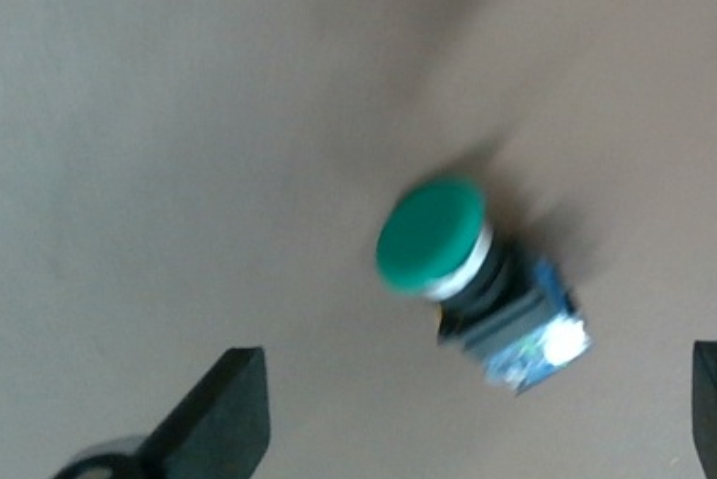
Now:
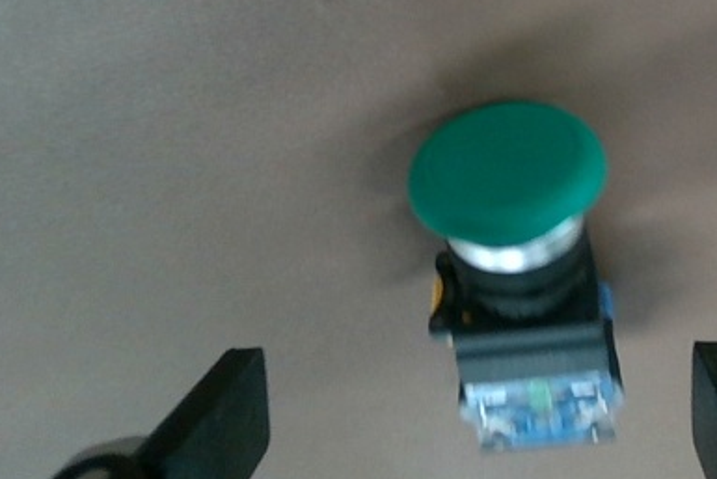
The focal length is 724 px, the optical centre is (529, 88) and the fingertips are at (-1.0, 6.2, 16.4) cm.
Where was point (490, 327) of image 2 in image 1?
[472, 322]
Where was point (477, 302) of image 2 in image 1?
[457, 312]
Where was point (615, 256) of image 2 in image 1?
[547, 235]
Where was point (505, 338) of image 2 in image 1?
[484, 324]
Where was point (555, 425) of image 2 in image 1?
[549, 358]
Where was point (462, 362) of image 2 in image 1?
[470, 348]
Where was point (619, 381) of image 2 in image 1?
[578, 311]
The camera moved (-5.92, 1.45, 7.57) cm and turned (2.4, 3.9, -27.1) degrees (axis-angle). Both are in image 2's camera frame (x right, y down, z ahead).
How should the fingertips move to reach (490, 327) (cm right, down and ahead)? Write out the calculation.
In image 1: (472, 322)
Lens distortion: small
Corrected for the turn = (472, 322) rotated by (-2.4, -3.9, 27.1) degrees = (312, 293)
Shift in x = 312 - 490 = -178 px
Pixels from centre = 312 - 529 = -217 px
Depth = (focal length × move right - pixels from centre × move ahead) / shift = (724 × (-5.92) - (-217) × 7.57) / (-178) = (-4286.08 - (-1642.69)) / (-178) = -2643.39 / (-178) = 14.9 cm
Right of the camera = (x - centre x) × depth / focal length = (490 - 529) × 14.9 / 724 = -0.8 cm
Down from the camera = (y - centre y) × depth / focal length = (327 - 88) × 14.9 / 724 = 4.9 cm
From the fingertips = (right, down, depth) - fingertips = (-0.8, 4.9, 14.9) - (-1.0, 6.2, 16.4) = (0.2, -1.3, -1.5) cm
Between the fingers? maybe
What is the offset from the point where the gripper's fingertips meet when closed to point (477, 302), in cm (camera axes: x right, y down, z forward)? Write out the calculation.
In image 1: (457, 312)
Lens distortion: small
Corrected for the turn = (457, 312) rotated by (-2.4, -3.9, 27.1) degrees = (303, 277)
Shift in x = 303 - 477 = -174 px
Pixels from centre = 303 - 529 = -226 px
Depth = (focal length × move right - pixels from centre × move ahead) / shift = (724 × (-5.92) - (-226) × 7.57) / (-174) = (-4286.08 - (-1710.82)) / (-174) = -2575.26 / (-174) = 14.8 cm
Right of the camera = (x - centre x) × depth / focal length = (477 - 529) × 14.8 / 724 = -1.1 cm
Down from the camera = (y - centre y) × depth / focal length = (302 - 88) × 14.8 / 724 = 4.4 cm
From the fingertips = (right, down, depth) - fingertips = (-1.1, 4.4, 14.8) - (-1.0, 6.2, 16.4) = (-0.1, -1.8, -1.6) cm
Between the fingers? no
